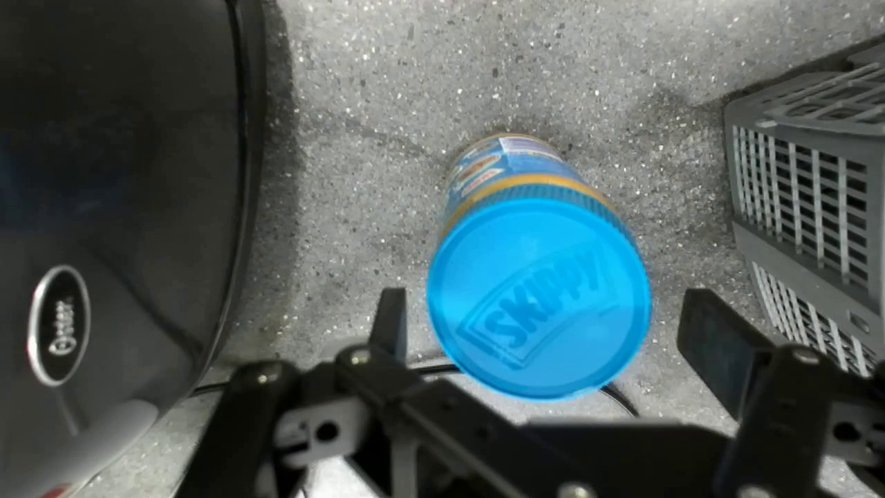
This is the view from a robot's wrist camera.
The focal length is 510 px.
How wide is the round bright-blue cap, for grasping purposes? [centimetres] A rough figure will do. 7 centimeters.
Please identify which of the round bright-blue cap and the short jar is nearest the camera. The round bright-blue cap.
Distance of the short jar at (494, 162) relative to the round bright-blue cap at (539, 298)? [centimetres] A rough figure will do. 7 centimeters.
